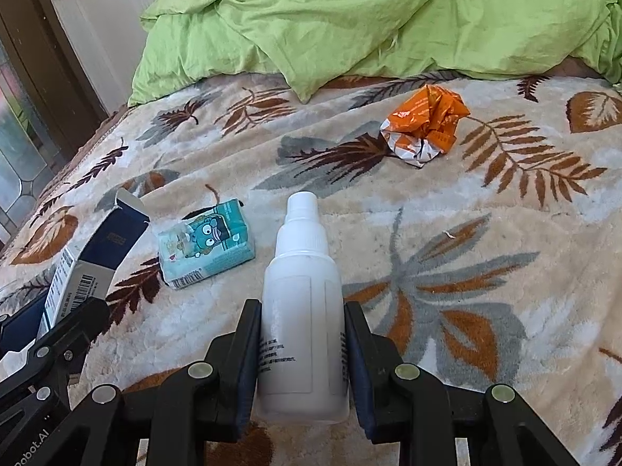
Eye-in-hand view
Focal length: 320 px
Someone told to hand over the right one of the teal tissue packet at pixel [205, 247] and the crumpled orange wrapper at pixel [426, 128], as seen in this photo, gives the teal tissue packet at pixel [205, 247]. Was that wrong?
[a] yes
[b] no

a

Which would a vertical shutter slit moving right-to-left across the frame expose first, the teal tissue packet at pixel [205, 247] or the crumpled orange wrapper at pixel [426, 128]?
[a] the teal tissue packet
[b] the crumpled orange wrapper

b

